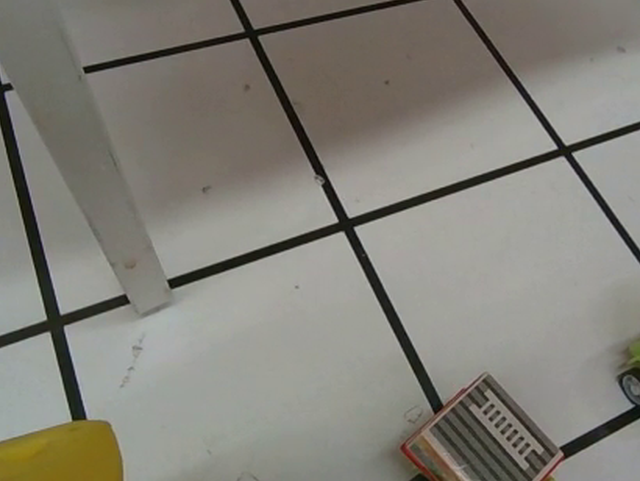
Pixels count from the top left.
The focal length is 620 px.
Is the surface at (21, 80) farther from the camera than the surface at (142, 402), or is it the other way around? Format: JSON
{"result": "surface at (142, 402)"}
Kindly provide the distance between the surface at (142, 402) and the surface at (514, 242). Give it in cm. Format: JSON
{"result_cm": 13.8}
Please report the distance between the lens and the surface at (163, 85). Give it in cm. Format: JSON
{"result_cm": 24.9}
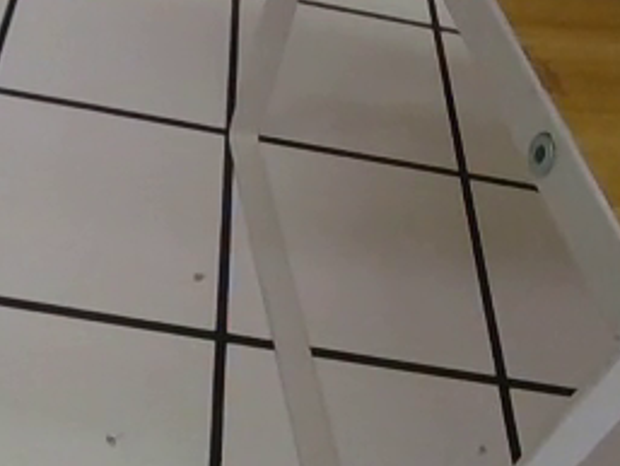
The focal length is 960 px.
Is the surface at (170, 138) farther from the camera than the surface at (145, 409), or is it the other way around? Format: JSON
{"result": "surface at (170, 138)"}
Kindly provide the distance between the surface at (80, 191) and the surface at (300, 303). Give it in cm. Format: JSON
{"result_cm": 9.0}
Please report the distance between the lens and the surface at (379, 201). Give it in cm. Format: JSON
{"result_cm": 38.5}
